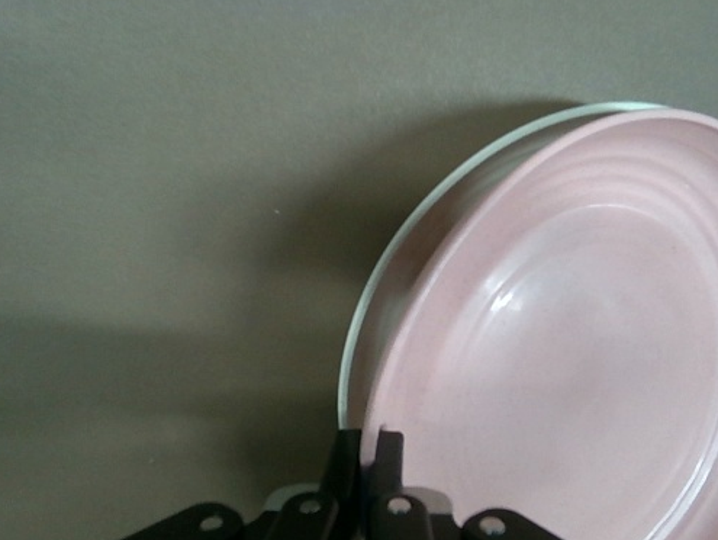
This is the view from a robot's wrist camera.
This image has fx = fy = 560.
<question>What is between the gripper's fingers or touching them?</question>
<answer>The rim of a plate</answer>
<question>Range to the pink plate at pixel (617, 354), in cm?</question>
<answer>roughly 19.2cm</answer>
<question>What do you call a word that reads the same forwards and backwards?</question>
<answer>A palindrome</answer>
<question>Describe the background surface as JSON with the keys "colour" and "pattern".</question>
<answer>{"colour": "grey", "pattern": "plain"}</answer>
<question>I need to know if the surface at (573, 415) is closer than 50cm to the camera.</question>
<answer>yes</answer>
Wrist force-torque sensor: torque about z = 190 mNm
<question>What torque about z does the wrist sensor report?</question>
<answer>190 mNm</answer>
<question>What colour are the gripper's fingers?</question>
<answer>Black</answer>
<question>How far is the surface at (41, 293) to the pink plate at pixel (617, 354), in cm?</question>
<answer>roughly 19.0cm</answer>
